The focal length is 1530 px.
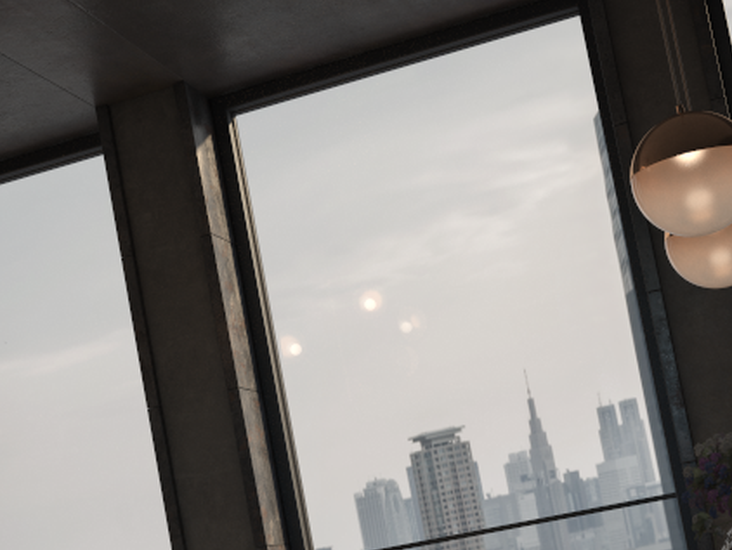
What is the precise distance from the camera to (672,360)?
529 cm

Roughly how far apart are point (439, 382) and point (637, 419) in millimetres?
752

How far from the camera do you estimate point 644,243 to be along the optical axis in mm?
5380

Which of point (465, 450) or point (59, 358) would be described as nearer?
point (465, 450)

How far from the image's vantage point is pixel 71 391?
624 cm

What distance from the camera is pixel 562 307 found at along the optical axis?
5.73m

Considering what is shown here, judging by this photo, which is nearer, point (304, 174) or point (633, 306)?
point (633, 306)

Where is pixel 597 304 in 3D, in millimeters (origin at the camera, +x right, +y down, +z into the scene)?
(848, 113, 5694)

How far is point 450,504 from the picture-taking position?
5728 millimetres

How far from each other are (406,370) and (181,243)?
0.99 metres

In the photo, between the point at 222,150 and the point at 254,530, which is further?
the point at 222,150

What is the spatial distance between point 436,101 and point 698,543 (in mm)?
1961

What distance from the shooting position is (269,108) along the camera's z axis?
6177 mm

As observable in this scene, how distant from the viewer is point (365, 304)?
19.5 feet

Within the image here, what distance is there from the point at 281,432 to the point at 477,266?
0.98 metres

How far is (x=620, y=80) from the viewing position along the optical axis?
5.52m

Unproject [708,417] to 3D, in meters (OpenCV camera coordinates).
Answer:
(1.17, 0.49, 5.26)

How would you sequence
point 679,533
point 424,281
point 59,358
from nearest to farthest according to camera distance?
point 679,533 < point 424,281 < point 59,358

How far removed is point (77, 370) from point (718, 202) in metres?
3.82

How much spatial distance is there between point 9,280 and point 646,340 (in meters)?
2.63

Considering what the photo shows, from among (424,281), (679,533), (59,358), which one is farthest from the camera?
(59,358)

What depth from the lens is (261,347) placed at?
19.7ft

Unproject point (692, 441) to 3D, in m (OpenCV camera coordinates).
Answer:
(1.12, 0.57, 5.25)
